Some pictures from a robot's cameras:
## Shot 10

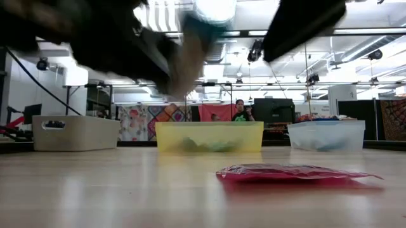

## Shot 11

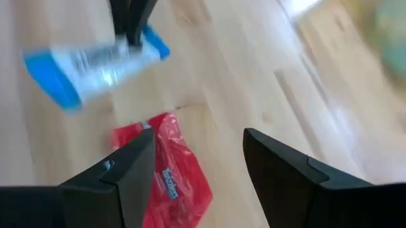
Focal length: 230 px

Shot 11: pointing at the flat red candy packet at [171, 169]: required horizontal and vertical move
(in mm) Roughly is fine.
Adjust 22 millimeters to the left and 67 millimeters down.
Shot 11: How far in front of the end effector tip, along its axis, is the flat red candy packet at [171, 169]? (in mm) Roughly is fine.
I'd say 67 millimeters.
